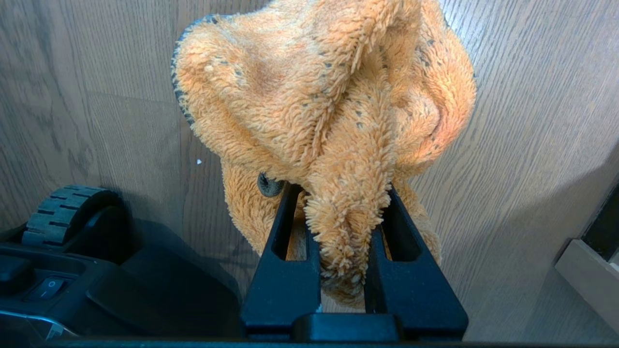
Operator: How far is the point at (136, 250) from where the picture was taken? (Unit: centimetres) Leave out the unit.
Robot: 52
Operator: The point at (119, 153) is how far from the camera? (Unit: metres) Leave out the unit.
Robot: 0.45
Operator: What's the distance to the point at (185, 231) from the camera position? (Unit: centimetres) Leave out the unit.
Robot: 49
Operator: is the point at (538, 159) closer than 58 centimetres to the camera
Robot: Yep.
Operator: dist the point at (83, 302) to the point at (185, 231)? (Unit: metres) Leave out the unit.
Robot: 0.20
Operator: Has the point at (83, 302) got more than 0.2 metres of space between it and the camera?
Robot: Yep.
